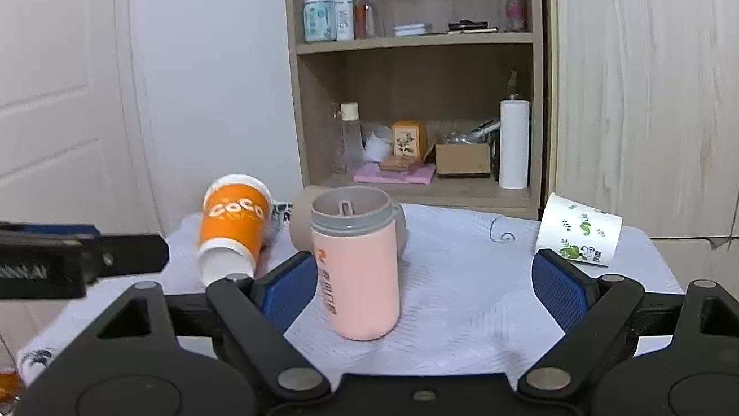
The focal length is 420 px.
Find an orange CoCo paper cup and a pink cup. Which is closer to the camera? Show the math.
Orange CoCo paper cup: pixel (238, 201), depth ≈ 41.9 cm
Pink cup: pixel (354, 234), depth ≈ 27.4 cm
Comparison: 27.4 < 41.9
Closer to the camera: pink cup
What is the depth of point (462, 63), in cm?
99.8
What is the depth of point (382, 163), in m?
0.946
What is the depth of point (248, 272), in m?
0.367
